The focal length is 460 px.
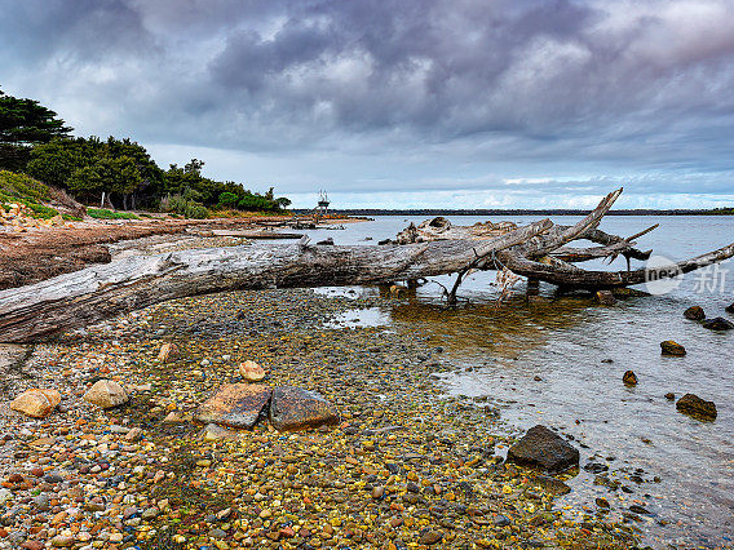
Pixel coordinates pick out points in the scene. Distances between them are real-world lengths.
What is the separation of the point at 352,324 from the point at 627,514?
7751 millimetres

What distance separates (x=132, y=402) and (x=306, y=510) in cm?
324

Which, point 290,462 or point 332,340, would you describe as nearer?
point 290,462

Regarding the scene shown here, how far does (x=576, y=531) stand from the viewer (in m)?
3.51

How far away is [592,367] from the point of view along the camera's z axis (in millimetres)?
7612

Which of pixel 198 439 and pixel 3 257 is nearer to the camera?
pixel 198 439

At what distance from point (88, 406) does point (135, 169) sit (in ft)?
212

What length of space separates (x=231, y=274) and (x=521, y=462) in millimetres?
7094

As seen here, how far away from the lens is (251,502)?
390cm

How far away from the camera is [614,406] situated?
593 cm

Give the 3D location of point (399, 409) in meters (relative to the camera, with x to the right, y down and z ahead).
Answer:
(0.45, 1.73, 5.87)

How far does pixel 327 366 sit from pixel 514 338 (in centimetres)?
431

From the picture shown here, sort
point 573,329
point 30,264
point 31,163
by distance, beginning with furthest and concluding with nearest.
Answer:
point 31,163 > point 30,264 > point 573,329

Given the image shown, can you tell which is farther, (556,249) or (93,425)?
(556,249)

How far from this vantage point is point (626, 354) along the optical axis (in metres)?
8.37

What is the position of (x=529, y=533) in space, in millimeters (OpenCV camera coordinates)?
(1280, 2031, 3489)

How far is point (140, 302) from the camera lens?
29.4 ft

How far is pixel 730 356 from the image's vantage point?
8.20 m

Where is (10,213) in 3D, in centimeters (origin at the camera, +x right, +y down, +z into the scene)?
(-1806, -315, 2574)

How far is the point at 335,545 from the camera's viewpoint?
3404mm

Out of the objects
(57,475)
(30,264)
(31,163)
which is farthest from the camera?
(31,163)

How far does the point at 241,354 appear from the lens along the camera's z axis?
26.8ft

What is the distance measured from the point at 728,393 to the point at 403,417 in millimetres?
5025
